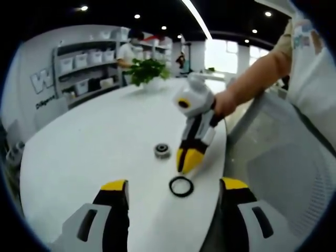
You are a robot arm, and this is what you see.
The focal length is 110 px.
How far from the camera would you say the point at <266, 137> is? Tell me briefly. The point at <266, 137> appears at a camera distance of 18.5 cm.
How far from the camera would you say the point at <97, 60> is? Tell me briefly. The point at <97, 60> appears at a camera distance of 151.3 cm.
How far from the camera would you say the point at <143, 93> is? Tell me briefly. The point at <143, 93> appears at a camera distance of 87.2 cm.
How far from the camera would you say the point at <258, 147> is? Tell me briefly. The point at <258, 147> appears at a camera distance of 20.3 cm.
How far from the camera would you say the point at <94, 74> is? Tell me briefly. The point at <94, 74> appears at a camera distance of 194.2 cm.
